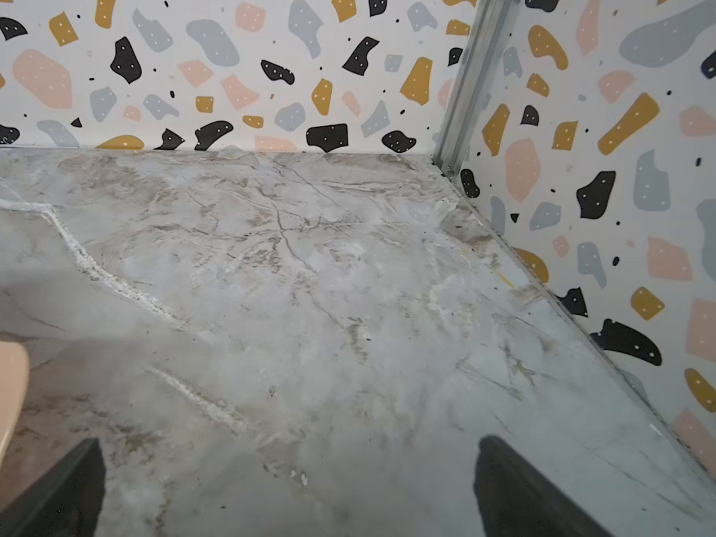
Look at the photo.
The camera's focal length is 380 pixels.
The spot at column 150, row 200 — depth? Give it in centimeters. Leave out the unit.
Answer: 32.8
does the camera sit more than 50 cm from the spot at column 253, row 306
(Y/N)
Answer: N.
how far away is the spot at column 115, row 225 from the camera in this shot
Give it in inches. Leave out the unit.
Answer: 11.6
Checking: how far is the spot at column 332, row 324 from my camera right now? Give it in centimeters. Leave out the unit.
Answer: 27.0
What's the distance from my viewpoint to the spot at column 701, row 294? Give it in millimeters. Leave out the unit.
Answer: 315
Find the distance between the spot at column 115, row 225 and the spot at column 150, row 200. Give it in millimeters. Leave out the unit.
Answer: 44
